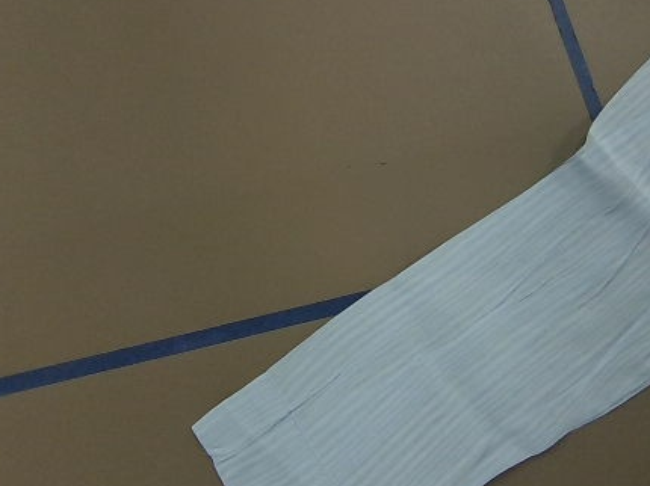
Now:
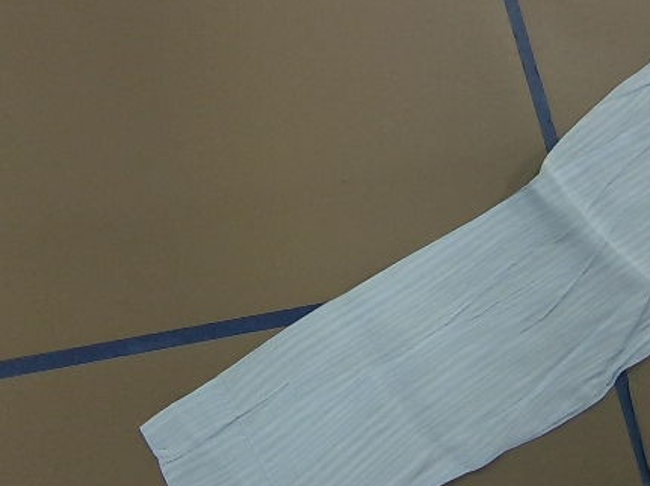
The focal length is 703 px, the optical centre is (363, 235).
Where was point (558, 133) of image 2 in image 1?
[602, 100]
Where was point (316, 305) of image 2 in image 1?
[363, 293]
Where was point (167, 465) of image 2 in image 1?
[221, 464]
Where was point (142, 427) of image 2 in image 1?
[194, 427]
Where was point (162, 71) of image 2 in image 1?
[189, 62]
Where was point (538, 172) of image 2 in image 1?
[584, 142]
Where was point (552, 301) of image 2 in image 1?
[607, 274]
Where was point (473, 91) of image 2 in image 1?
[510, 62]
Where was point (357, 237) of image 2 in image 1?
[400, 220]
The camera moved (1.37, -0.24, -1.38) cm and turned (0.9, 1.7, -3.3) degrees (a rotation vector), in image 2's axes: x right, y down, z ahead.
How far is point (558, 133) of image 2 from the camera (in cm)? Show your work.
Match in image 1: (602, 100)
Lens distortion: small
With the camera's turn undone = (602, 100) rotated by (-0.9, -1.7, 3.3) degrees = (585, 126)
Shift in x = 585 - 558 = 27 px
Pixels from centre = 585 - 363 = 222 px
Depth = (focal length * move right - pixels from centre * move ahead) / shift = (703 * 1.37 - 222 * (-1.38)) / 27 = (963.11 - (-306.36)) / 27 = 1269.47 / 27 = 47.0 cm
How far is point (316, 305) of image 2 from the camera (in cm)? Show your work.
Match in image 1: (363, 293)
Lens distortion: small
With the camera's turn undone = (363, 293) rotated by (-0.9, -1.7, 3.3) degrees = (338, 303)
Shift in x = 338 - 316 = 22 px
Pixels from centre = 338 - 363 = -25 px
Depth = (focal length * move right - pixels from centre * move ahead) / shift = (703 * 1.37 - (-25) * (-1.38)) / 22 = (963.11 - 34.5) / 22 = 928.61 / 22 = 42.2 cm
